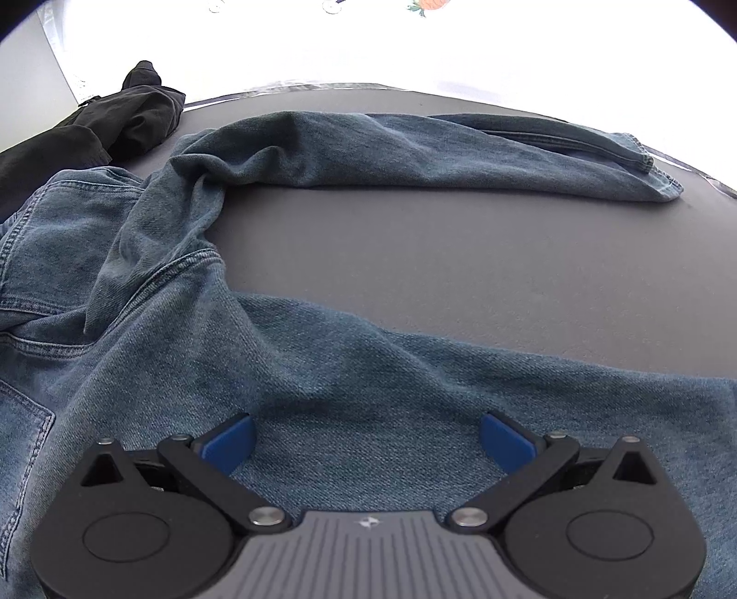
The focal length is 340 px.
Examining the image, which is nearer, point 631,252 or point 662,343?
point 662,343

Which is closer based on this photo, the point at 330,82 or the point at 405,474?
the point at 405,474

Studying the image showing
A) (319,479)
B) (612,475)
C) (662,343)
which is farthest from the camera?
(662,343)

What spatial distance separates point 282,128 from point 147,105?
286 mm

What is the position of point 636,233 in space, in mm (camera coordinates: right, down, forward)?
(243, -92, 232)

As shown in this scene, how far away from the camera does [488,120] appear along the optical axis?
0.284 metres

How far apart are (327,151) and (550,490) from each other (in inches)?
10.20

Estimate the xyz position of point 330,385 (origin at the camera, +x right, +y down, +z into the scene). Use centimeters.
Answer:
(-1.6, 2.2, 14.8)

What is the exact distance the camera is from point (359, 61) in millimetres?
384

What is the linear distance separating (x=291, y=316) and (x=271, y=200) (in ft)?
0.417

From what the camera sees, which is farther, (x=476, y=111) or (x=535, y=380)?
(x=476, y=111)

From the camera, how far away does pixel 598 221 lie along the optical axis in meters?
0.237

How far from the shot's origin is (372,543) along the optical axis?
53 mm

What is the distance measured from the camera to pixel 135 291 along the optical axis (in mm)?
159

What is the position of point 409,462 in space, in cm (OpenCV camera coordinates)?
(1.7, 5.3, 13.6)

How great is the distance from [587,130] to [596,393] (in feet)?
1.036

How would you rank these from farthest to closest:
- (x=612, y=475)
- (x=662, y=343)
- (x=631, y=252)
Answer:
(x=631, y=252) → (x=662, y=343) → (x=612, y=475)

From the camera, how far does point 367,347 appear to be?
6.04 inches

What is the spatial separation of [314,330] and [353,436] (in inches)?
2.11

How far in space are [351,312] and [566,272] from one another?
0.145m

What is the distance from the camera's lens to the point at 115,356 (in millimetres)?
133

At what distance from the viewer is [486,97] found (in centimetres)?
39.5

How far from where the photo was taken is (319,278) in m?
0.198
